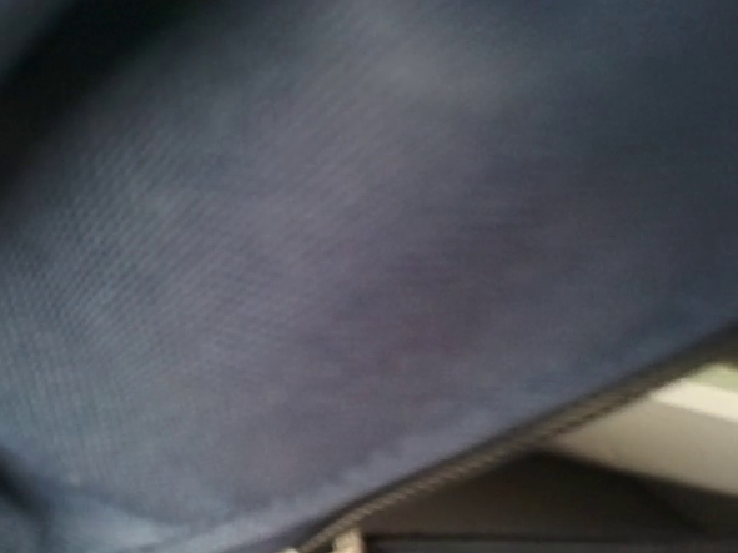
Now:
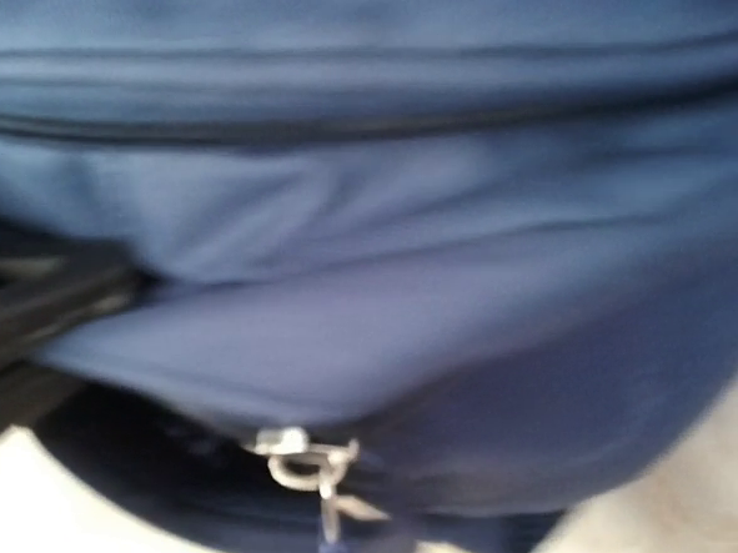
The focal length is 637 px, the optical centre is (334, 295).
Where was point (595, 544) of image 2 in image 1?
out of view
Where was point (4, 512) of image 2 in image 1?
out of view
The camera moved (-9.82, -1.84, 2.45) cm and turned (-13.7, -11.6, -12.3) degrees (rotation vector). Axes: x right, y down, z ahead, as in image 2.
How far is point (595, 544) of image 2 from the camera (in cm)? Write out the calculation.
Match in image 1: out of view, so can't triangulate
Estimated depth ≈ 16.6 cm
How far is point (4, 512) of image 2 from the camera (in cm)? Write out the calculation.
Match in image 1: out of view, so can't triangulate
Estimated depth ≈ 26.6 cm
